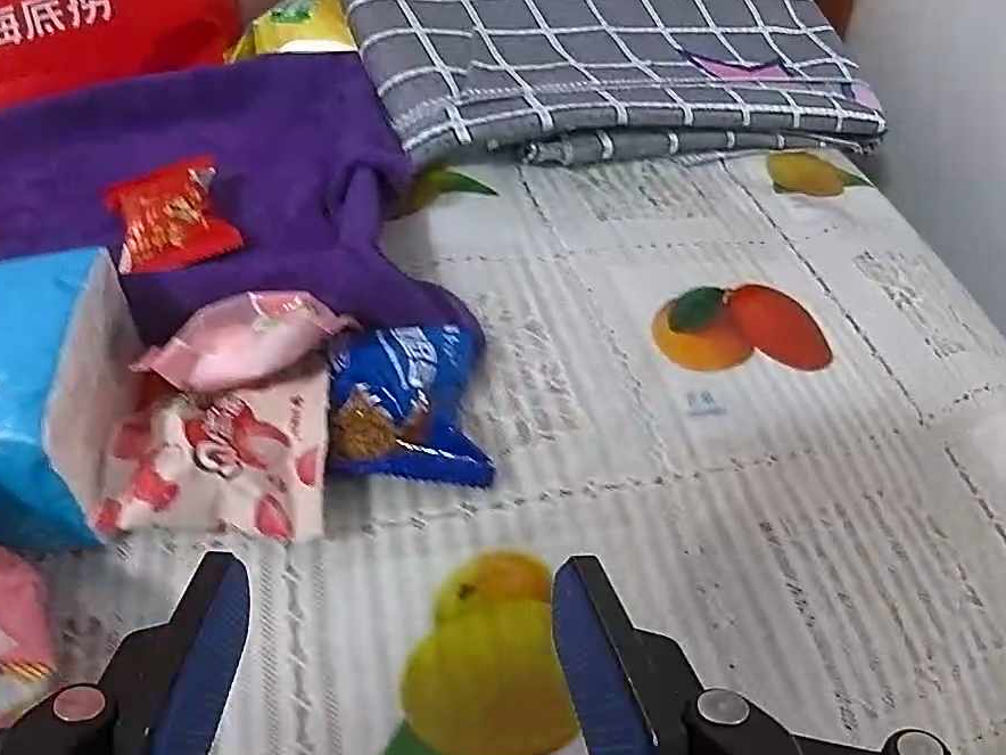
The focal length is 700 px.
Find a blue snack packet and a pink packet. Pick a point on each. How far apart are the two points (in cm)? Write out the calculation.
Blue snack packet: at (396, 384), depth ≈ 22.5 cm
Pink packet: at (245, 338), depth ≈ 22.4 cm
Gap in the image plane ≈ 5.1 cm
Depth gap = 22.5 − 22.4 = 0.1 cm
Distance = √(gap in the image plane² + depth gap²) = √(5.1² + 0.1²) = 5.1 cm
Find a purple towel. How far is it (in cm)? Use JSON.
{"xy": [314, 169], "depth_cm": 33.6}
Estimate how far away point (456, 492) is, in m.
0.218
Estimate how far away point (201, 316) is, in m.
0.226
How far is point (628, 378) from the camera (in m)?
0.246
